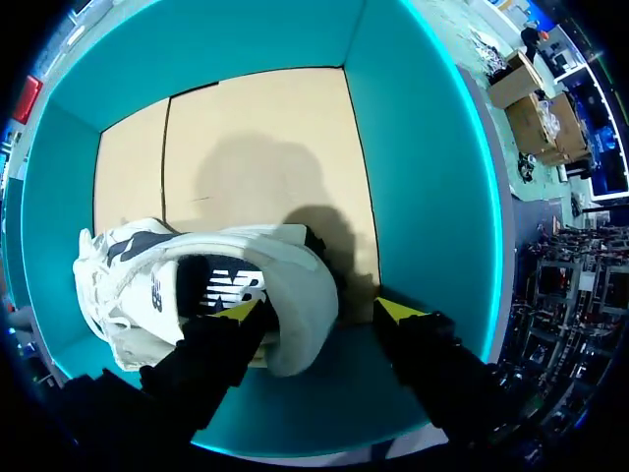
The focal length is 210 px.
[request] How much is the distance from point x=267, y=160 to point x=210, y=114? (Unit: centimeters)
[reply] Close to 8.8 centimeters.
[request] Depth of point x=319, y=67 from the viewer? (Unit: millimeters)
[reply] Maybe 189 millimeters.
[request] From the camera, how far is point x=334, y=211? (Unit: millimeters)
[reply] About 189 millimeters.
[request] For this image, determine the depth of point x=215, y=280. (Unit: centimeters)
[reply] Estimated at 13.4 centimeters.
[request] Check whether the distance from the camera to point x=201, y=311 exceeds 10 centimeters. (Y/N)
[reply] Y.
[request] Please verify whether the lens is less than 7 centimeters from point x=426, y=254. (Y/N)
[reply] N.
